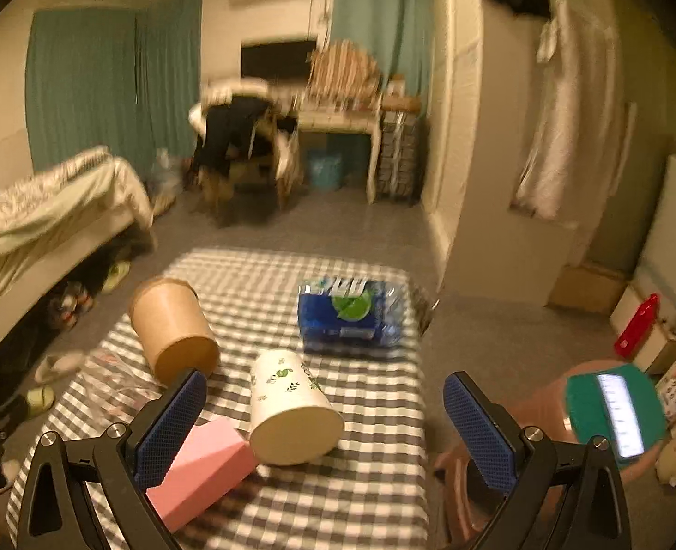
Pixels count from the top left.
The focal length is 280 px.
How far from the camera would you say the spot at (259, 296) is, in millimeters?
383 mm
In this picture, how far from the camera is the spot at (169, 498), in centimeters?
12 cm
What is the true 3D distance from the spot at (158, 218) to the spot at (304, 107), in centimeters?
147 cm
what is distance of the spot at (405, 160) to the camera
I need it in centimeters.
201 cm
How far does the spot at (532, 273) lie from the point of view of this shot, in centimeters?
110 cm
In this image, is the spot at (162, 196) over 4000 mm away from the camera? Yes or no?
no
